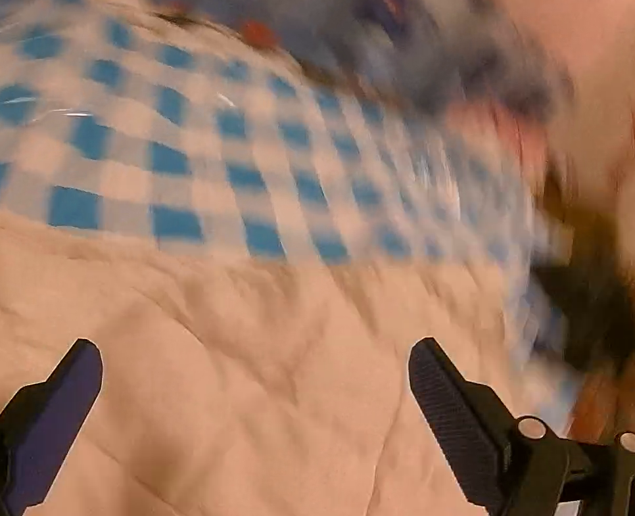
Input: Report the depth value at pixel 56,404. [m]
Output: The camera is 0.076 meters from pixel 56,404.
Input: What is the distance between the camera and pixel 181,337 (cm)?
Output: Estimated at 30.0 centimeters.
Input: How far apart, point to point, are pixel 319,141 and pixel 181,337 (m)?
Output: Roughly 0.504 meters.
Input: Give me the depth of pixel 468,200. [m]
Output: Estimated at 0.908 meters.
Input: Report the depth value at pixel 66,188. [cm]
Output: Somewhere near 35.6 centimeters.
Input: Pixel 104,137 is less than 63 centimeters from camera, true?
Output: Yes
